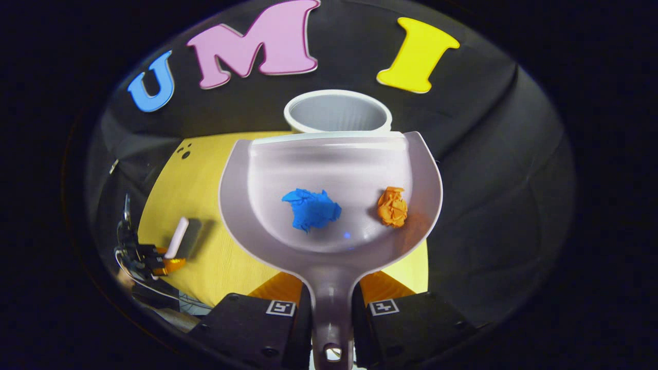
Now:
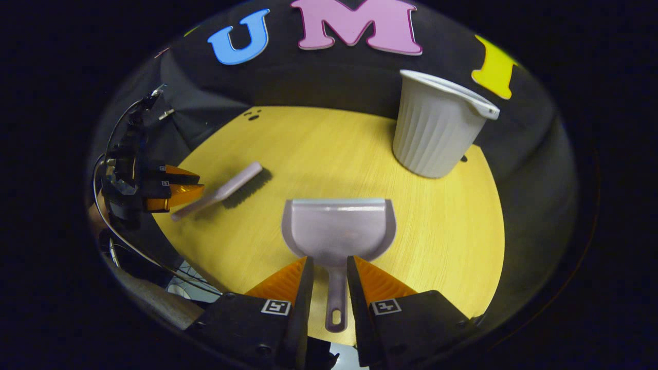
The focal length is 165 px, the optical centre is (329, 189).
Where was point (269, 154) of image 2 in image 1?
[208, 194]
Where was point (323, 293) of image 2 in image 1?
hidden
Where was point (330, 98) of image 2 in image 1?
[247, 123]
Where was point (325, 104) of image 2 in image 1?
[244, 129]
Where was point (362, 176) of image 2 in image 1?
hidden
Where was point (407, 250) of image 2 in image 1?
hidden
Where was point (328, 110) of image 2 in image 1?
[249, 132]
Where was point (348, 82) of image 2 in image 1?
[258, 106]
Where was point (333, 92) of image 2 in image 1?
[248, 117]
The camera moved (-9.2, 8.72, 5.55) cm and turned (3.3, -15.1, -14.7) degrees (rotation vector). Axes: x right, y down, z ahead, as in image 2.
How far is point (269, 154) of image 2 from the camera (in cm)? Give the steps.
In image 1: (208, 194)
Lens distortion: too large to triangulate
Estimated depth ~ 47.0 cm
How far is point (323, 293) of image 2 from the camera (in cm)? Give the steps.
In image 1: hidden, so can't triangulate
Estimated depth ~ 21.9 cm
